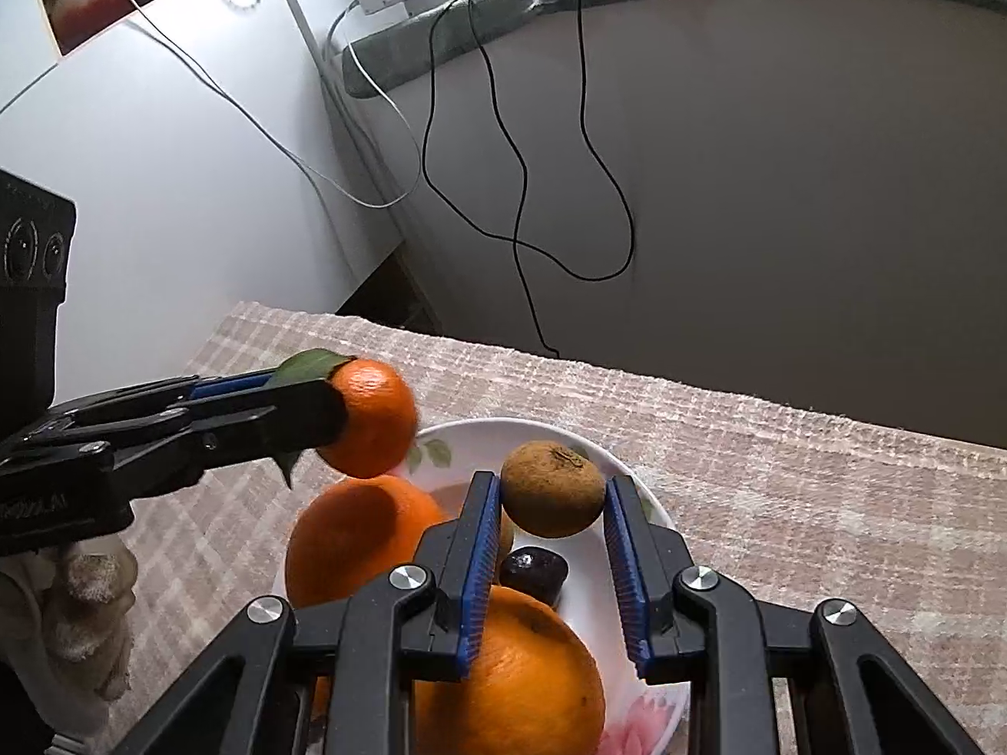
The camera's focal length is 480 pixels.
The camera sees the brown kiwi at x=550, y=485 at a depth of 11.2 cm.
For the brown kiwi at x=550, y=485, the width is 2.6 cm.
In this photo, of the dark fruit at x=533, y=571 and the plate, the one closer to the camera is the plate.
